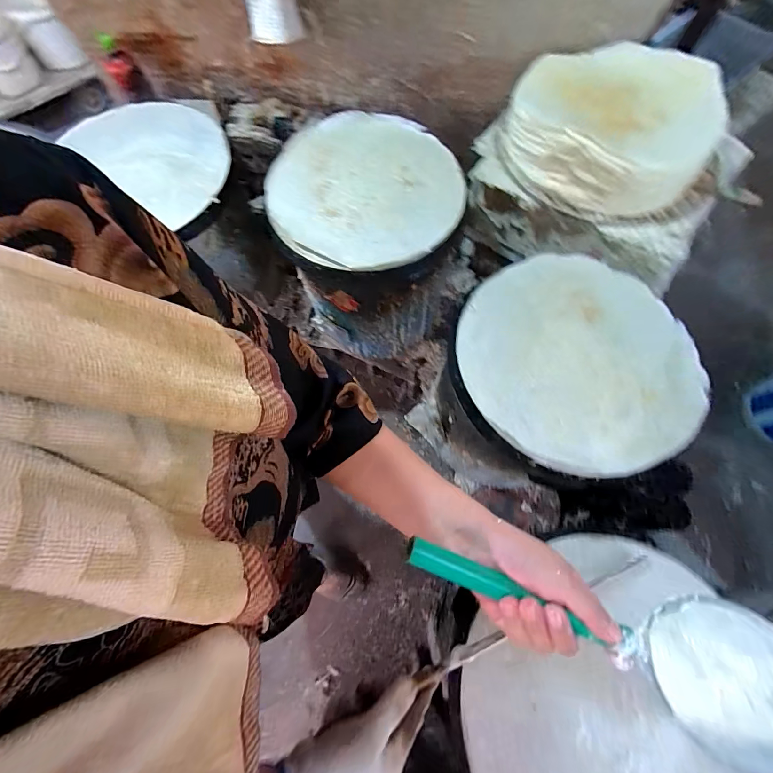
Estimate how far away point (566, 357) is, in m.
0.564
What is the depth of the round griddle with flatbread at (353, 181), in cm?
73.6
